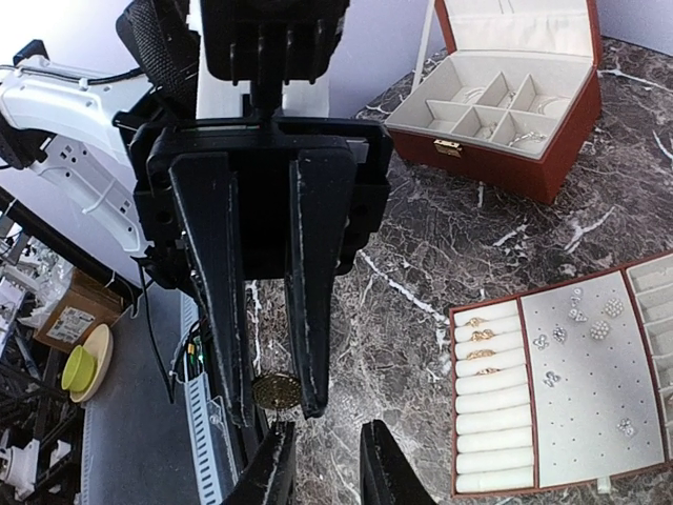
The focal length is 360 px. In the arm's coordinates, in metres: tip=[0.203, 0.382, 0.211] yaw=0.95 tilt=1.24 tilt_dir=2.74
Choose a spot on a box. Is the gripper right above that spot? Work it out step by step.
Box: pixel (503, 116)
Going straight down, the gripper lands at: (467, 472)
Offset right in the image ≈ 0.138 m
Offset up in the image ≈ 0.331 m
Image right, in the arm's axes = (cos(yaw), sin(yaw)) = (cos(0.95), sin(0.95)) = (0.582, 0.813)
Image up, in the arm's axes = (-sin(yaw), cos(yaw)) = (-0.813, 0.582)
Move = offset right × image right + offset up × image up = 0.138 × (0.582, 0.813) + 0.331 × (-0.813, 0.582) = (-0.189, 0.305) m
New position = tip + move = (0.203, 0.382) + (-0.189, 0.305) = (0.014, 0.687) m
Length of the move = √((-0.189)² + 0.305²) = 0.359 m
Lined up (within 0.02 m)? 0.359 ≥ 0.02, so no
